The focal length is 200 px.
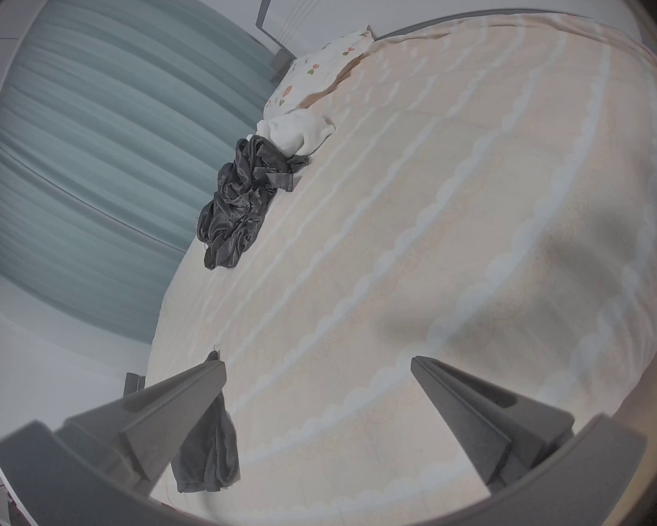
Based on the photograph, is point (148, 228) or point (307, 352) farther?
point (148, 228)

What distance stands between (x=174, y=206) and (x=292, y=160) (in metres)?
1.49

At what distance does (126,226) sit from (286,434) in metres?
1.98

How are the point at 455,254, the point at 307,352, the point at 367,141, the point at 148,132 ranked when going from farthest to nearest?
the point at 148,132 → the point at 367,141 → the point at 307,352 → the point at 455,254

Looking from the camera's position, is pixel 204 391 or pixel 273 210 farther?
pixel 273 210

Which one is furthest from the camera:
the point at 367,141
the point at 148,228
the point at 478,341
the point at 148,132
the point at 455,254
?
the point at 148,228

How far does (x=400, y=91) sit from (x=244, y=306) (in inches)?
17.50

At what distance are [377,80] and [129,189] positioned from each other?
1777 millimetres

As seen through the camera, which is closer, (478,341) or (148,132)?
(478,341)

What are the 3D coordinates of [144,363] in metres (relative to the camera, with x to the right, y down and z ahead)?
(-2.249, 1.269, 1.780)

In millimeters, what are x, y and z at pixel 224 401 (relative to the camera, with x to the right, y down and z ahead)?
(-161, 220, 259)

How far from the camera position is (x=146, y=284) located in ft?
5.13

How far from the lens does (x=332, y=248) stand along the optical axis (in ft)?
0.77

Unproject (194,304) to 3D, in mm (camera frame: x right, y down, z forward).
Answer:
(-433, 135, 573)

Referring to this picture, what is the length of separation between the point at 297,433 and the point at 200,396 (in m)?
0.15

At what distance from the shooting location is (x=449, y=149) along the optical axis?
17.1 cm

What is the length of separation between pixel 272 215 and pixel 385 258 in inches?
11.32

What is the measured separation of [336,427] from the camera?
0.14 m

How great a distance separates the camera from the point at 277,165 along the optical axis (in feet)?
1.29

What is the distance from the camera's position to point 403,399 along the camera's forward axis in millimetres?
122

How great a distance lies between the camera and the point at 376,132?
266mm

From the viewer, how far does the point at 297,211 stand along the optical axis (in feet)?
1.08

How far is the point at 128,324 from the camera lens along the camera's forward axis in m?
1.70
